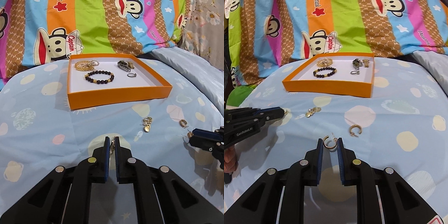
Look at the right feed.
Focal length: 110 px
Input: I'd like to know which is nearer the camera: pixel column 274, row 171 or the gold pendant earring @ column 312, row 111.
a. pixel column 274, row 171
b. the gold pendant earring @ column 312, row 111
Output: a
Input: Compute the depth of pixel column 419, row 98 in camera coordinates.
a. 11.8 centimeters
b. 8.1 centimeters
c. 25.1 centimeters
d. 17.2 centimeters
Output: d
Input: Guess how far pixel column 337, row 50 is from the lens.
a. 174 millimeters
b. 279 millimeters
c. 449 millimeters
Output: c
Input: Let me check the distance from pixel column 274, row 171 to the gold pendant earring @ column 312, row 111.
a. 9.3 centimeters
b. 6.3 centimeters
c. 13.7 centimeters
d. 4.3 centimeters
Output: c
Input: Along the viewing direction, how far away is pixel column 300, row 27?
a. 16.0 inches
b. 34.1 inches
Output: a
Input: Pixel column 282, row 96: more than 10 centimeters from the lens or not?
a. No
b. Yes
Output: b
